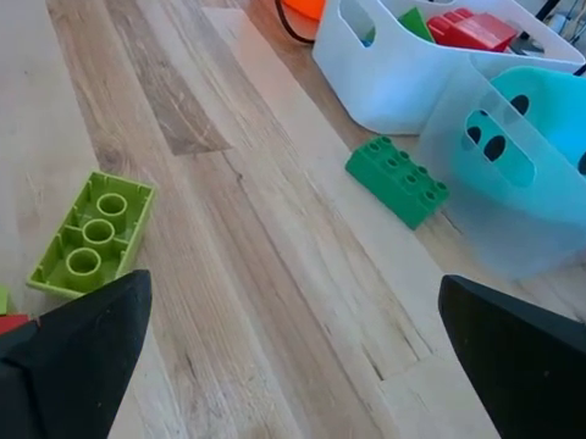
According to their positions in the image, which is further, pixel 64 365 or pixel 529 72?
pixel 529 72

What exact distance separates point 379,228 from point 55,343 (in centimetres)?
21.8

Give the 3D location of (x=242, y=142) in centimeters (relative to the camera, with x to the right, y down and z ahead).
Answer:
(-3.5, -5.2, 26.7)

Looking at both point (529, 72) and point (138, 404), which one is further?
point (529, 72)

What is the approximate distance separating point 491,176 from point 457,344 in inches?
7.27

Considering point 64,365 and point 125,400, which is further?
point 125,400

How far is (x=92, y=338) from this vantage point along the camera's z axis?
73mm

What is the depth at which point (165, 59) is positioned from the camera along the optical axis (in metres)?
0.296

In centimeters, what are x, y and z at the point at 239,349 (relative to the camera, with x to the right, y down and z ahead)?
(-2.4, 5.9, 17.8)

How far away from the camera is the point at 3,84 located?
0.226m

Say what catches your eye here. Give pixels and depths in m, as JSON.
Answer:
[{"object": "lime brick", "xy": [94, 234], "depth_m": 0.169}]

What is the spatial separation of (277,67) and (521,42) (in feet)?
0.771

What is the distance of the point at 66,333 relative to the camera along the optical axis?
2.60 inches

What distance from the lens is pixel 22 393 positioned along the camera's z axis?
0.179 feet

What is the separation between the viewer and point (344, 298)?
0.710 ft

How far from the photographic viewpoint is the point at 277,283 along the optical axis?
8.16 inches

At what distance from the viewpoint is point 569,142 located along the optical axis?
0.234m

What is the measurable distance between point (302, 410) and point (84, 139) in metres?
0.187
